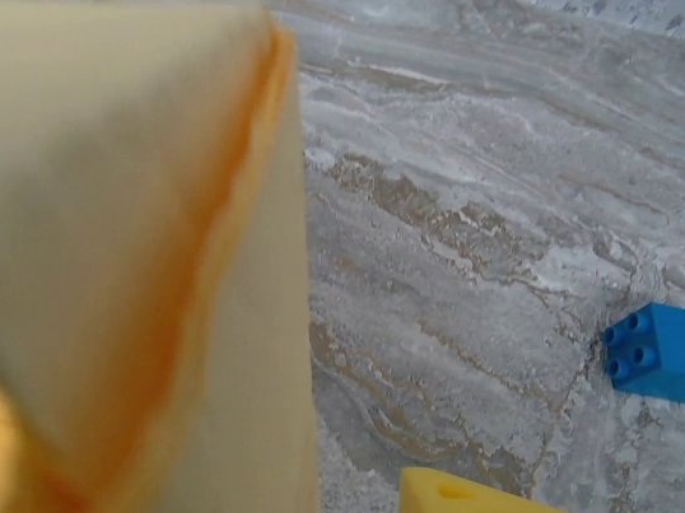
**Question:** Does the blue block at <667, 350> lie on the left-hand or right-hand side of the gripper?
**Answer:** right

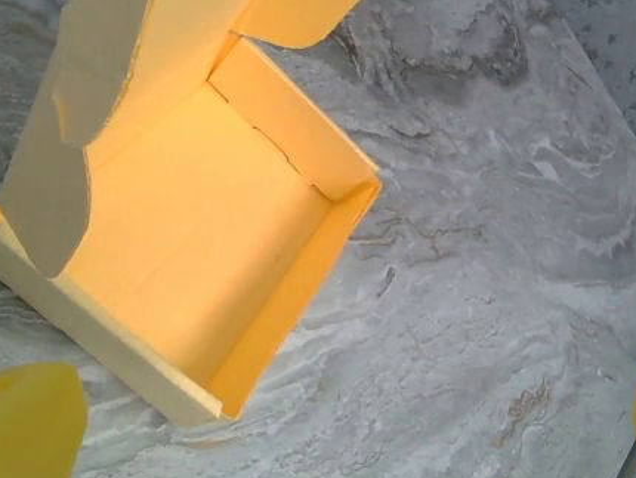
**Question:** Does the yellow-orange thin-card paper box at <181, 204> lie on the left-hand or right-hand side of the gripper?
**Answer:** left

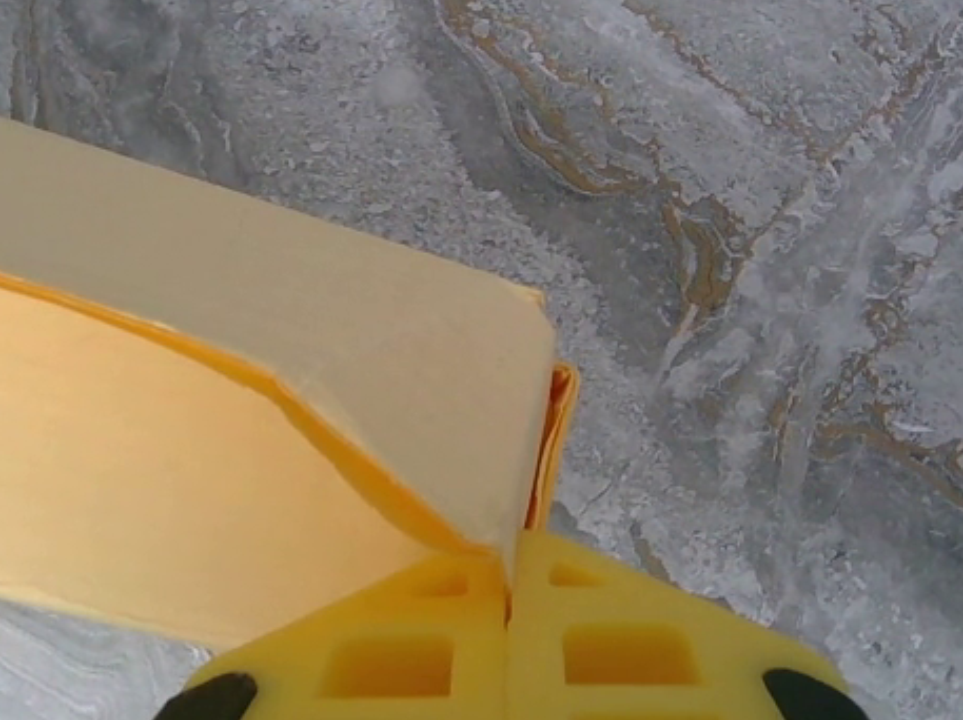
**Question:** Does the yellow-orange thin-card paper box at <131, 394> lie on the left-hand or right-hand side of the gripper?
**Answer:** left

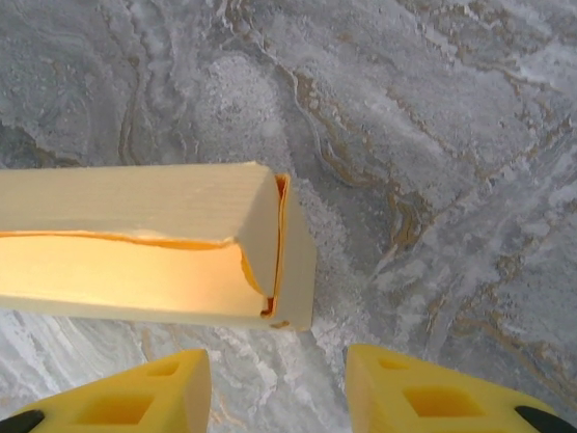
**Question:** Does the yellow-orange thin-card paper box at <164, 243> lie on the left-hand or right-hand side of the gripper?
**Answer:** left

